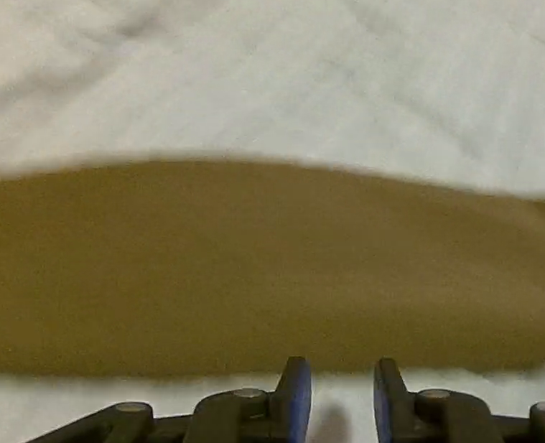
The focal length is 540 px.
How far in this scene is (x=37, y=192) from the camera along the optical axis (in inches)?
7.90

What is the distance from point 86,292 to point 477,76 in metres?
0.282

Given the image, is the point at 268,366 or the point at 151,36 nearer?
the point at 268,366

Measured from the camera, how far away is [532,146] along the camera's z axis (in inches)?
11.66

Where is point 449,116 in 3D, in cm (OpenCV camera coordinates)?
(10.3, -6.3, 29.7)

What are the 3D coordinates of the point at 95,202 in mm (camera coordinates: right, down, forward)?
(-70, -8, 202)

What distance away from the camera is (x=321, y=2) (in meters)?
0.350

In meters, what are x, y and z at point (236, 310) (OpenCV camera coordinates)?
(-0.013, 0.031, 0.186)

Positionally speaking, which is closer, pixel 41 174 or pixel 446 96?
pixel 41 174

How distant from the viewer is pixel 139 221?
20.0cm

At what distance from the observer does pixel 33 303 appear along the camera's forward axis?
173 millimetres

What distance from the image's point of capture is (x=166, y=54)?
0.283 m

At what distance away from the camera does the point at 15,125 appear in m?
0.231

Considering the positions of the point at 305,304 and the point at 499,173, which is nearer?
the point at 305,304

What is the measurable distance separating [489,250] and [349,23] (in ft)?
0.625

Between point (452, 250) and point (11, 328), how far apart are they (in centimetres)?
17.9

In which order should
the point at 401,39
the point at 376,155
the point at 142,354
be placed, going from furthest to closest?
the point at 401,39
the point at 376,155
the point at 142,354

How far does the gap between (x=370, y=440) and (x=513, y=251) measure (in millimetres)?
116

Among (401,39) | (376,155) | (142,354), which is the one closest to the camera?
(142,354)

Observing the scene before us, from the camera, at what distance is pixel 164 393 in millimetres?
169

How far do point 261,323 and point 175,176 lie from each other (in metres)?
0.072

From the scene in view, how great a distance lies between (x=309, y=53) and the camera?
0.308m

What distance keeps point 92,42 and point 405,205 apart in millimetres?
192
